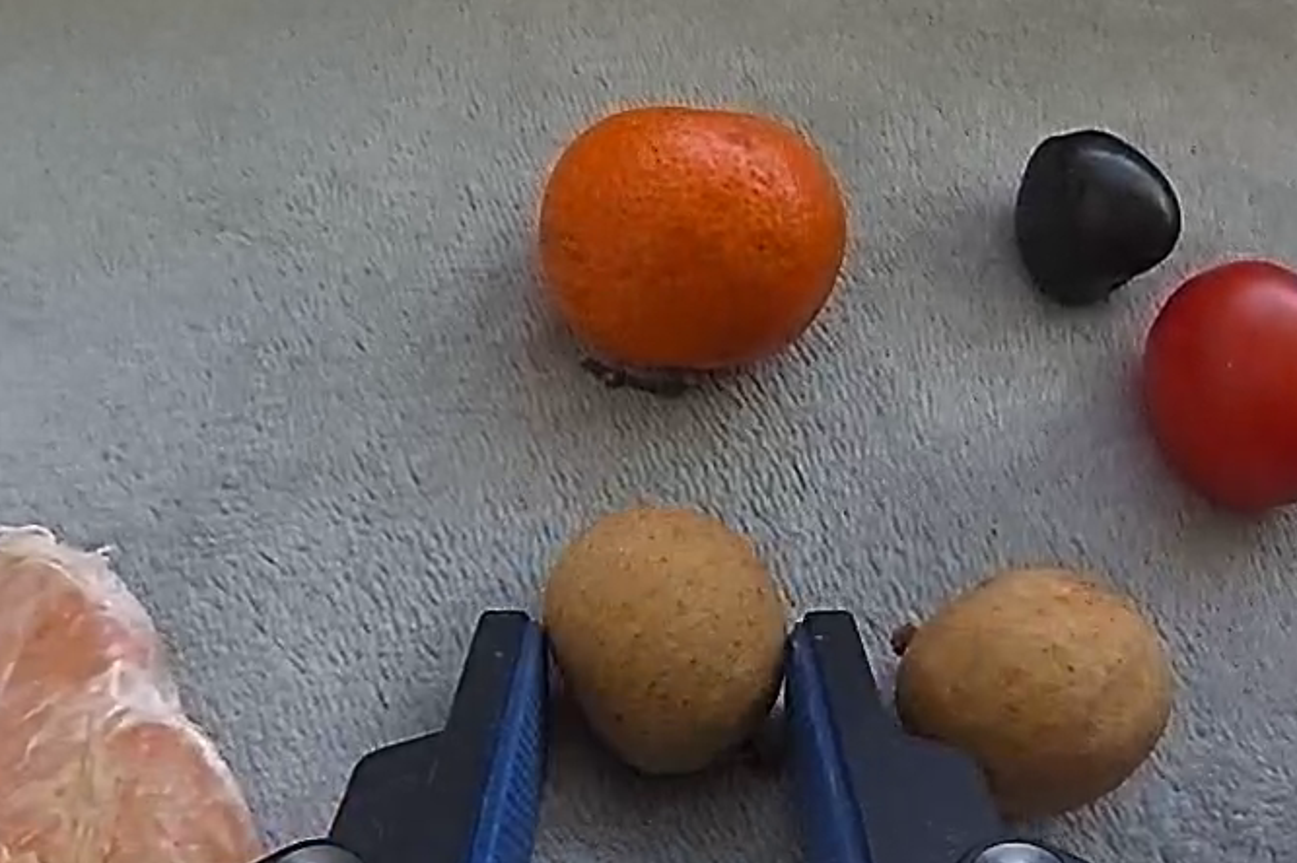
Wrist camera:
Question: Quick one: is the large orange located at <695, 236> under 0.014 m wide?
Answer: No

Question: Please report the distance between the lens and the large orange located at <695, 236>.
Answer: Depth: 13.2 cm.

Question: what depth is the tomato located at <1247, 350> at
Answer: Depth: 13.6 cm.

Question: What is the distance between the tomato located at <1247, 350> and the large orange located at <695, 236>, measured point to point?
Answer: I'd say 7.0 cm.

